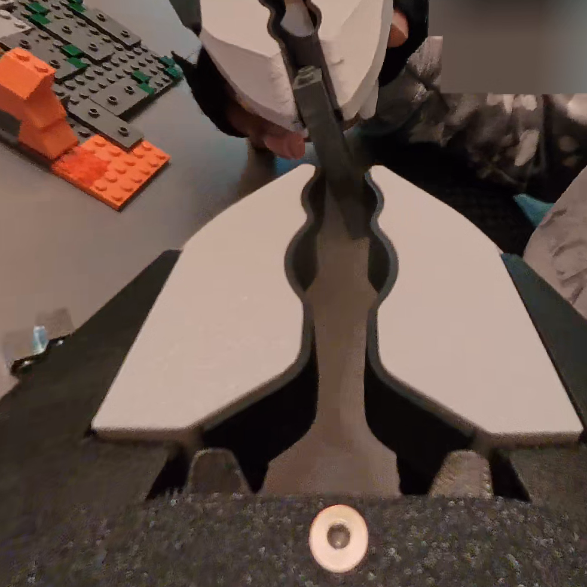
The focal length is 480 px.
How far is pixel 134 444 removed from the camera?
69 mm

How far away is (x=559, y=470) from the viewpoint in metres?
0.061

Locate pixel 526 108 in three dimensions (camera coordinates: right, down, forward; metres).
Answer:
(0.194, -0.153, 0.357)

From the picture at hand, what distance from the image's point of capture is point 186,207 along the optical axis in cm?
24.3

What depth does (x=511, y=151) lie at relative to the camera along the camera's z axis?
1.277ft

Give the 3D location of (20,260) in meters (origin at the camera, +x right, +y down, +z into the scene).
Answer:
(-0.098, -0.015, 0.189)

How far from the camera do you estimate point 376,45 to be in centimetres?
12.9

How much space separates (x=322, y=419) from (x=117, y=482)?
0.518ft

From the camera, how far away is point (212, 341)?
0.080 meters

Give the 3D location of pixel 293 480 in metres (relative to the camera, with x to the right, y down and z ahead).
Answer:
(0.002, 0.066, 0.196)

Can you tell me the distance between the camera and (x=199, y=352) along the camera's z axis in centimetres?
7.8

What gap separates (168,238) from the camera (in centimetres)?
22.7

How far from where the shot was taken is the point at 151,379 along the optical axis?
7.5cm
